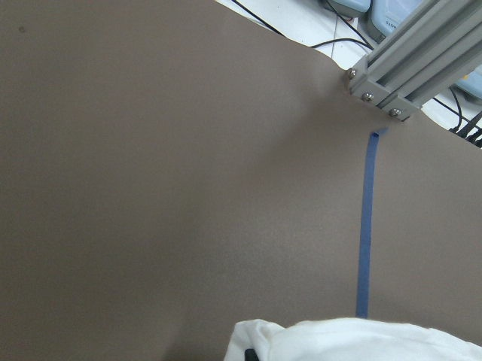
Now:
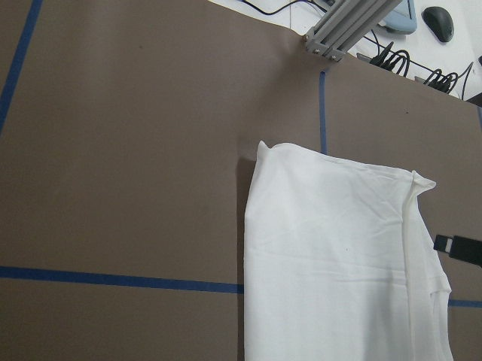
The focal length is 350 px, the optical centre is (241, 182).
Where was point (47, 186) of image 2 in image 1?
out of view
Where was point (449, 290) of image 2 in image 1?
out of view
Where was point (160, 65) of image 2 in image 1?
[50, 72]
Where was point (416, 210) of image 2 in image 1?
out of view
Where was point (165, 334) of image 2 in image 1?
out of view
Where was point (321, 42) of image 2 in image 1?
[377, 82]
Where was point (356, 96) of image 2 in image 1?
[431, 183]
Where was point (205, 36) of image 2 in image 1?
[166, 40]
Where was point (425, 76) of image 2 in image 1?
out of view
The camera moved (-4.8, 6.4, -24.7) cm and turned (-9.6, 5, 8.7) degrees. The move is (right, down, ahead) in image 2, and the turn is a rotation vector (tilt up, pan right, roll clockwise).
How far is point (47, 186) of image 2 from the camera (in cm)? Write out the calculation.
In image 1: out of view, so can't triangulate
Estimated depth ≈ 34.6 cm
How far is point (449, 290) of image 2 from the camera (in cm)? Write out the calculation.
In image 1: out of view, so can't triangulate
Estimated depth ≈ 52.4 cm
